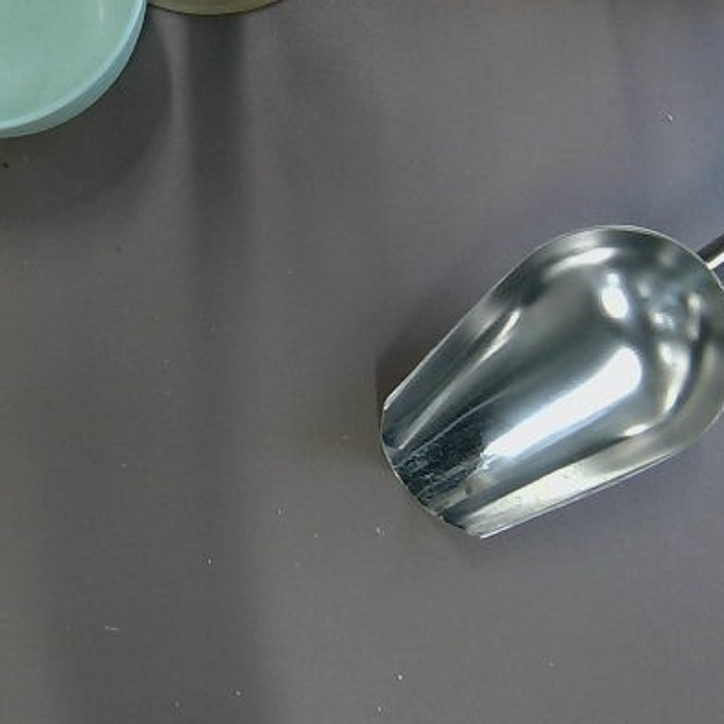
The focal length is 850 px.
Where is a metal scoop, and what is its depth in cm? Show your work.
Pixel: (593, 364)
Edge pixels: (602, 228), (698, 436)
Size in pixels = sqrt((698 - 602)^2 + (436 - 228)^2) = 229 px
Physical size ≈ 9.1 cm
Depth = focal length * physical size / size in pixels = 850 * 9.1 / 229 = 33.8 cm
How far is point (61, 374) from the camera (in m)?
0.380
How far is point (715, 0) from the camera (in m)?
0.382
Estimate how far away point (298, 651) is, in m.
0.369
